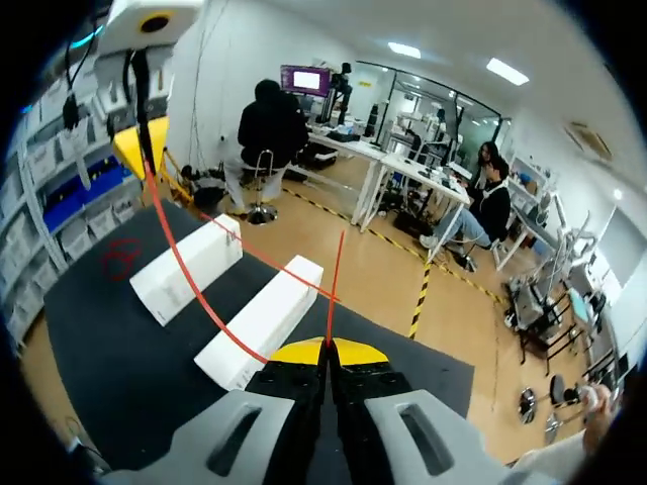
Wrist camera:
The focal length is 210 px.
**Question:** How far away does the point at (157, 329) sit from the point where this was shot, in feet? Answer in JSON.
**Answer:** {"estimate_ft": 1.0}

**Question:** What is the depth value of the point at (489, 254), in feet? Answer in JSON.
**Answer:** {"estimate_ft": 7.7}

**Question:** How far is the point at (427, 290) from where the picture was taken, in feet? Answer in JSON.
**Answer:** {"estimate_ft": 5.4}

